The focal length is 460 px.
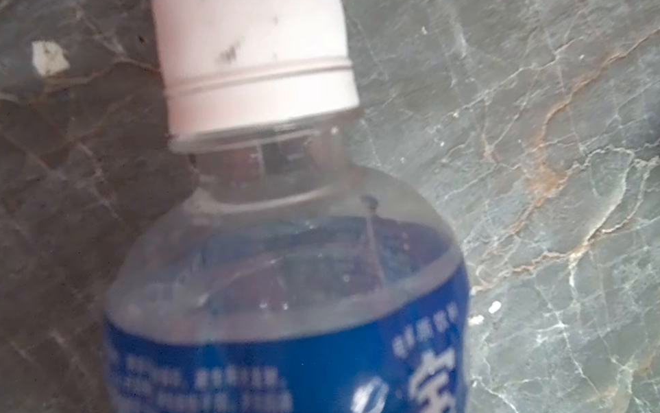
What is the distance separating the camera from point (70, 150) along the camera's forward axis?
4.01 inches

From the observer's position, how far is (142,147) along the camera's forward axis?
0.106m

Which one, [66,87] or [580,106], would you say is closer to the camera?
[66,87]

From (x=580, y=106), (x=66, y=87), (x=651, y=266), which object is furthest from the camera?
(x=651, y=266)

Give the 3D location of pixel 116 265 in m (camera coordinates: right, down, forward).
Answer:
(-0.051, 0.013, 0.109)

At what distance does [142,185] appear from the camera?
10.8 centimetres

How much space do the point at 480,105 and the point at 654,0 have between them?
2.81 inches

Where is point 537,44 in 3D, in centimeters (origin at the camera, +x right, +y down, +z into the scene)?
(6.1, -4.5, 13.7)

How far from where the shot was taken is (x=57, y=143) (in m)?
0.101

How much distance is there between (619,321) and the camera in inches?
6.58

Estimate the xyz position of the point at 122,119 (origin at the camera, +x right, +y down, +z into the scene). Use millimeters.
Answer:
(-48, -19, 104)

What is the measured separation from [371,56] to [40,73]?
78mm

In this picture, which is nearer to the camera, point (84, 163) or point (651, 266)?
point (84, 163)

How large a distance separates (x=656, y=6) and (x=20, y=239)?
0.193m

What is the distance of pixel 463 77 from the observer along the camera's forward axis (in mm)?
131

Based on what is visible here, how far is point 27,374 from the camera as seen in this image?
10.7 cm

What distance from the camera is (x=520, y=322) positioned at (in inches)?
6.01

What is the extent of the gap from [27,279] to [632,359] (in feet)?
0.634

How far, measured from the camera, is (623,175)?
157 millimetres

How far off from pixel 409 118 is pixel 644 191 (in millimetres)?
93

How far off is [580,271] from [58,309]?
15.4cm

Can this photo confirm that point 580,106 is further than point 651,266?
No

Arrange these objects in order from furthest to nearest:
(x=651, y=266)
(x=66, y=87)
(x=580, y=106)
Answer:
(x=651, y=266) → (x=580, y=106) → (x=66, y=87)
